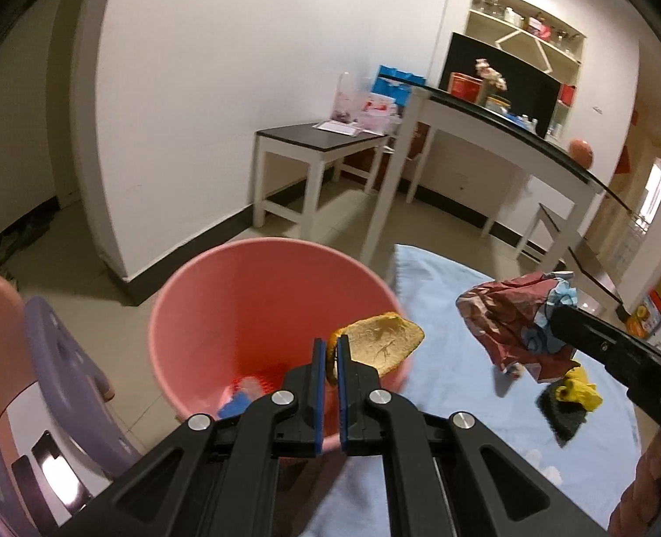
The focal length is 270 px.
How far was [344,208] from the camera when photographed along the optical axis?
154.6cm

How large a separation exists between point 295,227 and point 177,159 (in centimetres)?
67.1

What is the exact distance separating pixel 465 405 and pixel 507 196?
6.148ft

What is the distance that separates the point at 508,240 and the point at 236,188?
1.85 metres

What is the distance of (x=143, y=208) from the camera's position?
0.64 metres

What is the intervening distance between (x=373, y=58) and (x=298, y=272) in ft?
6.20

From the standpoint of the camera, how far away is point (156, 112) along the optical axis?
52.2 cm

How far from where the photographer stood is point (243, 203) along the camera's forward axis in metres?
1.10

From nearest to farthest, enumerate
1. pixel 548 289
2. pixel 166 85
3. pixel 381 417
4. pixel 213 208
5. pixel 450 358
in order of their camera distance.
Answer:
pixel 381 417 → pixel 548 289 → pixel 450 358 → pixel 166 85 → pixel 213 208

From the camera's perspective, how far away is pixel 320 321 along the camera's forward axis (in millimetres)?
318

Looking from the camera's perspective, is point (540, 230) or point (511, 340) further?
point (540, 230)

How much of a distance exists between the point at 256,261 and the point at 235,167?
2.644ft

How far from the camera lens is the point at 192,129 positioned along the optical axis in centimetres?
66.8

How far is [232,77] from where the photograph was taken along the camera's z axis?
68.3 cm

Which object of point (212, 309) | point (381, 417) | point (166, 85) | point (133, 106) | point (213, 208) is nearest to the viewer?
point (381, 417)

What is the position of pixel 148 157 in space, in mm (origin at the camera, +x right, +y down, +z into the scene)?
(-502, -311, 573)

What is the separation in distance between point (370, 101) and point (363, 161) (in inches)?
17.24

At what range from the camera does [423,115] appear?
0.64m

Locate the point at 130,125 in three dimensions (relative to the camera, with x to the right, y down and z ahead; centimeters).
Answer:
(-50.3, -36.8, 47.0)

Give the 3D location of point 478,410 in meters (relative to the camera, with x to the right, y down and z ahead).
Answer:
(0.145, 0.138, 0.208)

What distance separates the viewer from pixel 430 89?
0.49m

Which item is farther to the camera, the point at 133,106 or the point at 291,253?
the point at 133,106

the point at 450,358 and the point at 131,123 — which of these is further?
the point at 131,123
